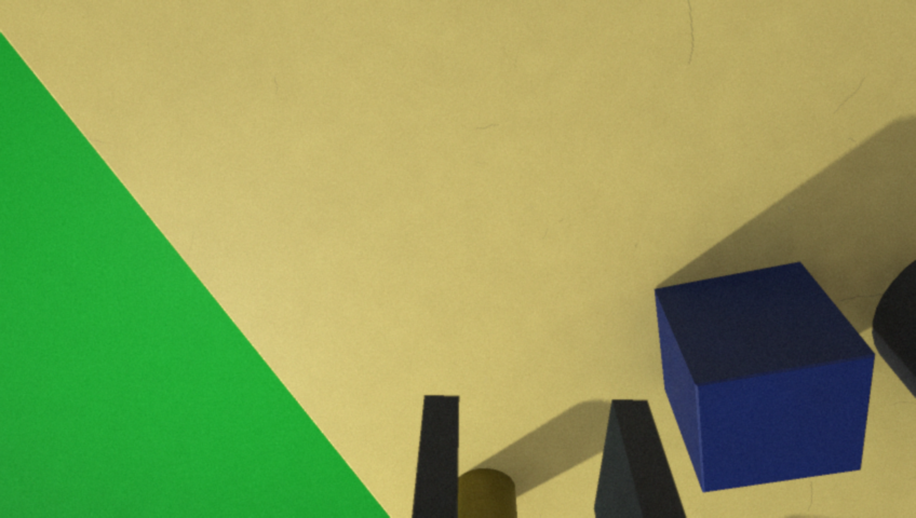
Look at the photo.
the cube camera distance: 22.9 cm
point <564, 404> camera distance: 32.1 cm
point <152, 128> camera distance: 24.6 cm
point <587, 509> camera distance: 36.4 cm
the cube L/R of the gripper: right
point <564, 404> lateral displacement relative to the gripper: 3.7 cm to the right
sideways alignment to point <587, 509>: 5.7 cm to the right
